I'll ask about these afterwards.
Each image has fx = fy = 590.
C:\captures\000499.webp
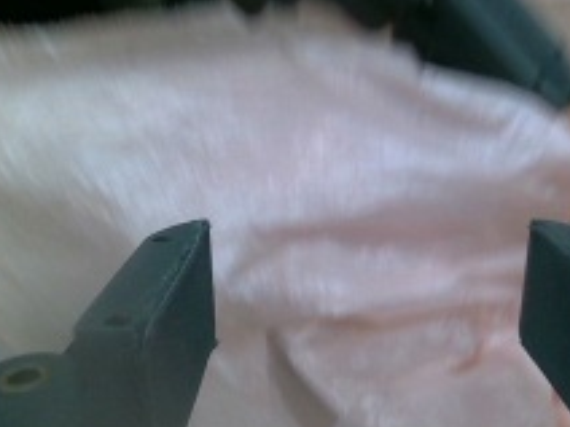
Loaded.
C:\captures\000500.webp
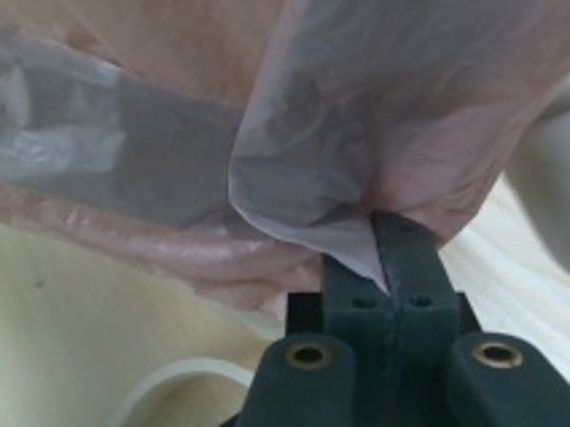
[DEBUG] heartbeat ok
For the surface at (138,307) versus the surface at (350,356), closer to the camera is the surface at (350,356).
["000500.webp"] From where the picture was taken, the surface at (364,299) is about 0.085 m away.
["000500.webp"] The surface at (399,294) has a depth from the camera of 0.085 m.
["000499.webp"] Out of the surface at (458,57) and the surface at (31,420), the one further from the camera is the surface at (458,57).
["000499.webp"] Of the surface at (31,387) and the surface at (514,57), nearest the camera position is the surface at (31,387).
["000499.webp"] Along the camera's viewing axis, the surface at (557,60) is 0.135 m out.
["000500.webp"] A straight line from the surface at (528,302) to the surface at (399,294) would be 0.221 m long.
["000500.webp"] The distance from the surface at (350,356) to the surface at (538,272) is 0.244 m.
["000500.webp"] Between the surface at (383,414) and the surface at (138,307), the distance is 0.248 m.
